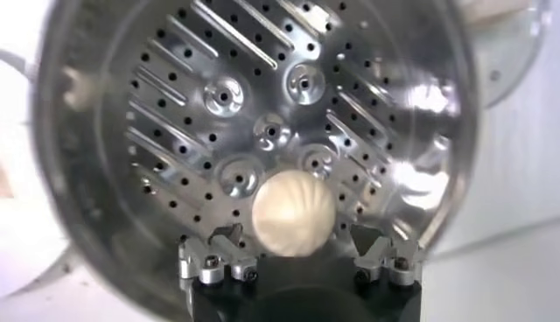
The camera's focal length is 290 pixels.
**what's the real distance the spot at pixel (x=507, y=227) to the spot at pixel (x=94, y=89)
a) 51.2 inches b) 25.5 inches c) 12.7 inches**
b

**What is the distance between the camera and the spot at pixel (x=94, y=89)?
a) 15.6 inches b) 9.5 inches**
b

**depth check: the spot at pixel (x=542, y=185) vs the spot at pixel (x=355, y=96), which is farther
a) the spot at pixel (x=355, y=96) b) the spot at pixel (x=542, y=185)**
b

